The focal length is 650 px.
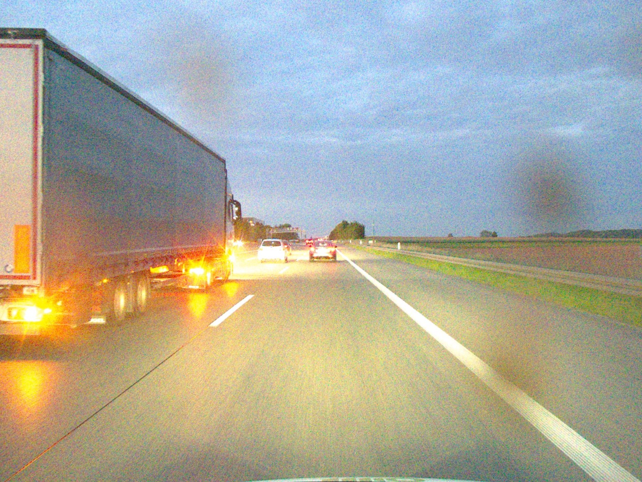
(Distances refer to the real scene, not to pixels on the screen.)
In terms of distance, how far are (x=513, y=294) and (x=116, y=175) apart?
11.9 m

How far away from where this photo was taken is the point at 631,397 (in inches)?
248

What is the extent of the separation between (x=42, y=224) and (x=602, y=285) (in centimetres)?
1150

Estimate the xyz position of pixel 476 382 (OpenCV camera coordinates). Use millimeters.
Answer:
(1671, 1450, 6931)

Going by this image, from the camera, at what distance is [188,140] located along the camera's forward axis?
15796mm

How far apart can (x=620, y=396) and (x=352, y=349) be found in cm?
373

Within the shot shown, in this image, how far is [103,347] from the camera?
9158mm

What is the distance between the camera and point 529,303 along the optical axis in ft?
51.3

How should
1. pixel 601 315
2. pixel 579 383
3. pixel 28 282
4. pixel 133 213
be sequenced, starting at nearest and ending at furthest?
1. pixel 579 383
2. pixel 28 282
3. pixel 133 213
4. pixel 601 315

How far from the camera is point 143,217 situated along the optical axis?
1229cm

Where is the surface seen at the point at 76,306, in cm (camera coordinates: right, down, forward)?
(-353, 90, 947)

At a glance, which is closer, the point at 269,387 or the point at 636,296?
the point at 269,387

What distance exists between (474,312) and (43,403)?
9609mm

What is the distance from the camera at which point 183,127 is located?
50.9ft

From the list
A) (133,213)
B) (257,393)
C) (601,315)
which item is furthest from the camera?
(601,315)

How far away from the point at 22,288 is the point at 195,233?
9.39 m

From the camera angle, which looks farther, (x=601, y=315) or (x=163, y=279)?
(x=163, y=279)

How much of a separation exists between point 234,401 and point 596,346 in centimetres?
577

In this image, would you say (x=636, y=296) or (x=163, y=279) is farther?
(x=163, y=279)

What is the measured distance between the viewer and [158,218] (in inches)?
528

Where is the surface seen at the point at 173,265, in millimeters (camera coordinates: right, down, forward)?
(-3695, 583, 16346)

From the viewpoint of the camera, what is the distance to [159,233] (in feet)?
44.0

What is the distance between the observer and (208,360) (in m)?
8.24
